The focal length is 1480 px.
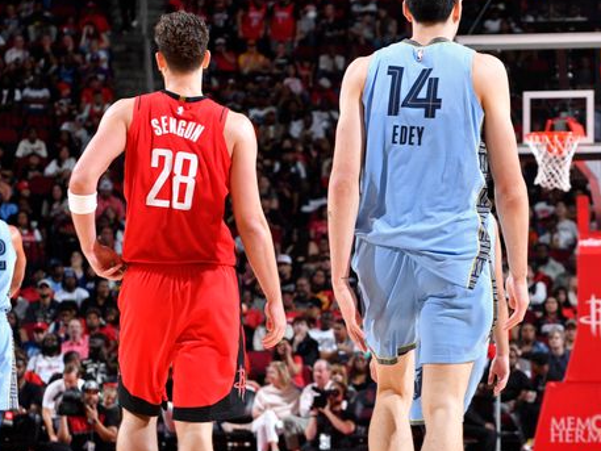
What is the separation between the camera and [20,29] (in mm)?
24605

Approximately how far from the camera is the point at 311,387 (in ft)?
50.0

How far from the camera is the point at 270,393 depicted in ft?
51.1

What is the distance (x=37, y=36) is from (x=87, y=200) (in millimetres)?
19426

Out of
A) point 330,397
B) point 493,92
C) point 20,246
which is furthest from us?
point 330,397

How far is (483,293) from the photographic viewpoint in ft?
16.5

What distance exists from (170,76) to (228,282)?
31.8 inches

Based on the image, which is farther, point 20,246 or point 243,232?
point 20,246

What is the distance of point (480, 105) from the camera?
510 centimetres

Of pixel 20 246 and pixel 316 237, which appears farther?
pixel 316 237

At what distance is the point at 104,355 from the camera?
16939 millimetres

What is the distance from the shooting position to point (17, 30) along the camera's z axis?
24.6 metres

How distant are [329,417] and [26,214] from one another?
7104mm

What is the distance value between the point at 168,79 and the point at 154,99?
0.41 feet

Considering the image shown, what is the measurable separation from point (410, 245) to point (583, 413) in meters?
8.72

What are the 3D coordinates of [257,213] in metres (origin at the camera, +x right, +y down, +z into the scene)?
(-0.16, -0.04, 5.60)

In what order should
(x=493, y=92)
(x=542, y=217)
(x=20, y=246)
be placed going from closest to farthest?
1. (x=493, y=92)
2. (x=20, y=246)
3. (x=542, y=217)

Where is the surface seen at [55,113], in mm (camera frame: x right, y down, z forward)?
(-3769, -1721, 23073)

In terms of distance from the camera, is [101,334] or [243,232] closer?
[243,232]

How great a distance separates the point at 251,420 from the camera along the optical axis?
51.7 feet

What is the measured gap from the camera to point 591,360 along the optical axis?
1333 centimetres

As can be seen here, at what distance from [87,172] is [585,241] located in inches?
346

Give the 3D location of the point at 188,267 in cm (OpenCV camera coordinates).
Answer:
(-41, 16, 548)
